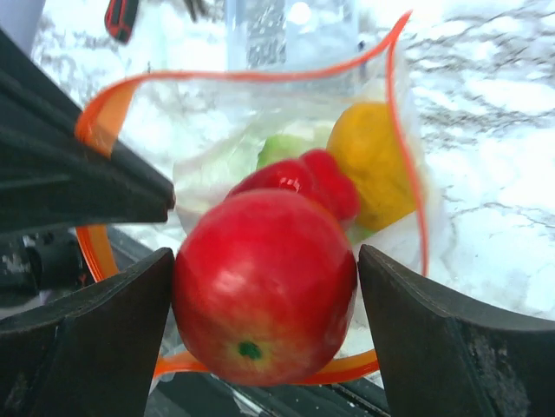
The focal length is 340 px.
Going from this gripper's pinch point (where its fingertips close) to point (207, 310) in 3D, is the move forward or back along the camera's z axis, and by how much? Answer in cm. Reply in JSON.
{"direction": "back", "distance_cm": 3.3}

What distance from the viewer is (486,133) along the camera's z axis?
295 millimetres

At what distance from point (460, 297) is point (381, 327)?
0.04 m

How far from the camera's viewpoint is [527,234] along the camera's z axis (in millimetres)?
281

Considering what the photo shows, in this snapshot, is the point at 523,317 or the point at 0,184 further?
the point at 0,184

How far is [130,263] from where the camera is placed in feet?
1.48

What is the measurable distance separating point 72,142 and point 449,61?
318mm

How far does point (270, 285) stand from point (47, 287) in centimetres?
44.2

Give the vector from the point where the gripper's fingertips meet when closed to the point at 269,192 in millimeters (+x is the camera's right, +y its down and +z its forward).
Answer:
(2, -27, -10)

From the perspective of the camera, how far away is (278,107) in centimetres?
36.6

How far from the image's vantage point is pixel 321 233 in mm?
127

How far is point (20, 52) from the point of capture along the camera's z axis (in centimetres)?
10.8

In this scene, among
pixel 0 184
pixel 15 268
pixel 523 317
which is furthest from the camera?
pixel 15 268

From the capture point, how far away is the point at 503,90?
0.954ft

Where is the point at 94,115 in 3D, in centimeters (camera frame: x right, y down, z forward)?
(-6.1, -3.1, 11.2)

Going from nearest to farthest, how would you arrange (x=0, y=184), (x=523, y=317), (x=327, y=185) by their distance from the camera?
1. (x=523, y=317)
2. (x=0, y=184)
3. (x=327, y=185)

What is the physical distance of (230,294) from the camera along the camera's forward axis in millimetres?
113

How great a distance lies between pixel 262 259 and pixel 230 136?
11.78 inches

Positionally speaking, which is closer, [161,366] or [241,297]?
[241,297]

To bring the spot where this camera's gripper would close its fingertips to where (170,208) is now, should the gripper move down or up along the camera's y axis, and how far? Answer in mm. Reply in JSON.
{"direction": "up", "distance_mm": 20}

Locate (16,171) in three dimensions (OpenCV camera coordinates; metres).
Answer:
(-0.085, -0.013, 0.109)

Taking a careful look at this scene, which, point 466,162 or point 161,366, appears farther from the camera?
point 466,162

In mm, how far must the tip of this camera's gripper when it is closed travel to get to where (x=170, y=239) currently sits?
304

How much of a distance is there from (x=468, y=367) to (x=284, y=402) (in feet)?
1.14

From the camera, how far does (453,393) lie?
70mm

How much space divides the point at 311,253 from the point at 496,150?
25.5 centimetres

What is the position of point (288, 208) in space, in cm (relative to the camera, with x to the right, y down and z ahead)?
(0.3, -0.1, 13.0)
